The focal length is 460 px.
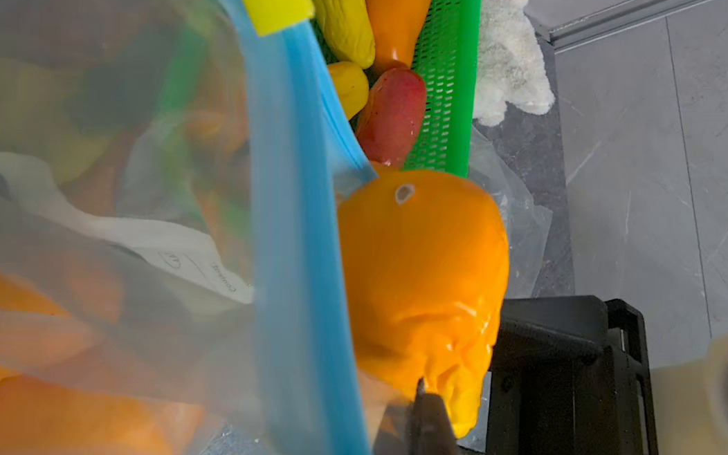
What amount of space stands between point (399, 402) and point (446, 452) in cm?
1.8

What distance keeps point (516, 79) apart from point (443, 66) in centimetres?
8.2

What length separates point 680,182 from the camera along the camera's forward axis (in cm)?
70.9

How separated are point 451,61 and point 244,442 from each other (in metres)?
0.37

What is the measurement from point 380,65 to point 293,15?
40.3 cm

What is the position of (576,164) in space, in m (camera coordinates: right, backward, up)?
(0.406, -0.838, 0.115)

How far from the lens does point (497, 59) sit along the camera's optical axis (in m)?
0.48

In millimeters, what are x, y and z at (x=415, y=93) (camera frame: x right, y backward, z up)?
(50, -430, 121)

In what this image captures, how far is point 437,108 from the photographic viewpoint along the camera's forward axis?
46.1 cm

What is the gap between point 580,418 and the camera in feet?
0.57

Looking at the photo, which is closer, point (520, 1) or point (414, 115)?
point (414, 115)

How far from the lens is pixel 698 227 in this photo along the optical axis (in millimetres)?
692

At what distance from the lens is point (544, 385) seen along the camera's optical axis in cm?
19.3

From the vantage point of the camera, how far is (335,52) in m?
0.42

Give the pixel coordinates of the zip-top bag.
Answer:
[75,128]

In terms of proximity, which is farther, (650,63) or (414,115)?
(650,63)

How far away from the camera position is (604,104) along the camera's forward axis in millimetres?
796

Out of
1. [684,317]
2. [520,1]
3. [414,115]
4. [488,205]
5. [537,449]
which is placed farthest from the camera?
[684,317]
